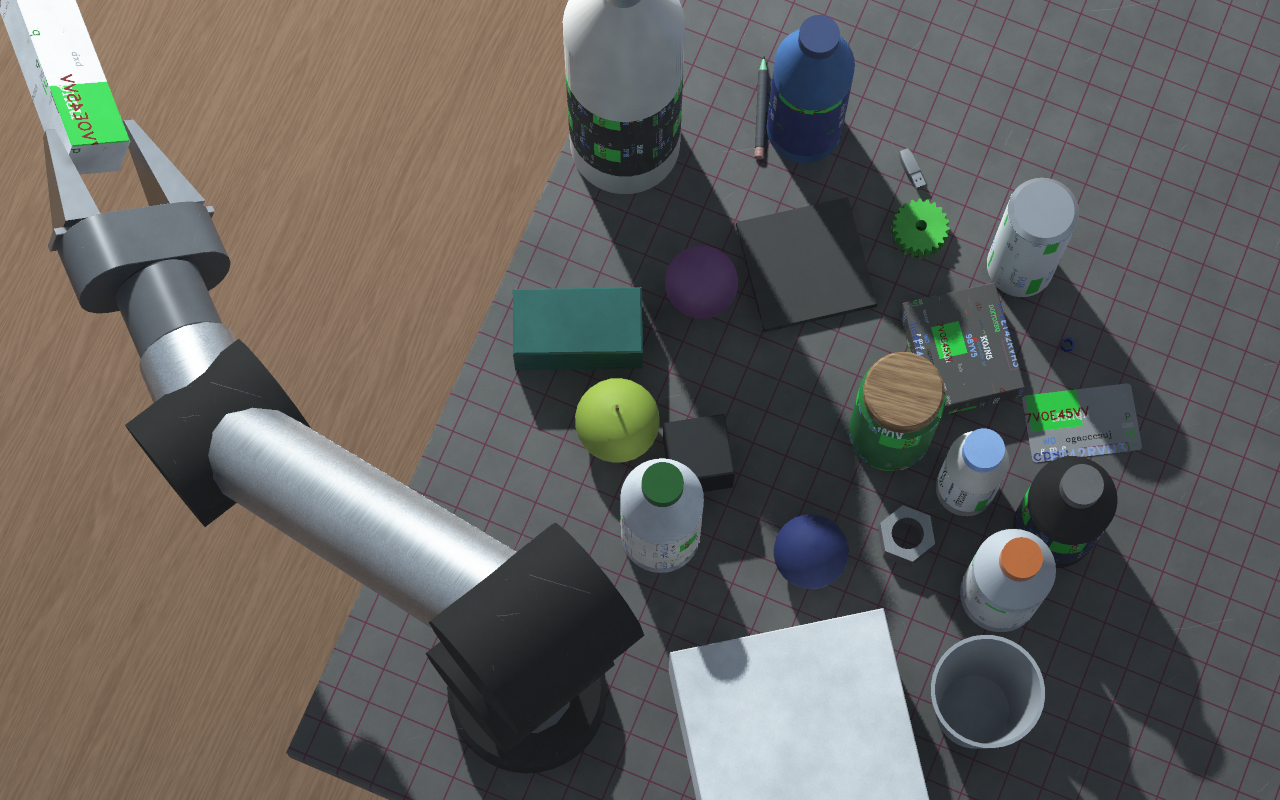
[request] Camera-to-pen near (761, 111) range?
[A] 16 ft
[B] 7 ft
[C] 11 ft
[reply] B
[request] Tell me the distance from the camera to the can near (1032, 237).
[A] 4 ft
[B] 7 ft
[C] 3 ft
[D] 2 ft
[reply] B
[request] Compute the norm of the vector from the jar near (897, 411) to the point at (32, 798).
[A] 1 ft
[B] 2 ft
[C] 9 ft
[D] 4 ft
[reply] D
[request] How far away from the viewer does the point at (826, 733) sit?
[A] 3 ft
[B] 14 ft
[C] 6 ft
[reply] C
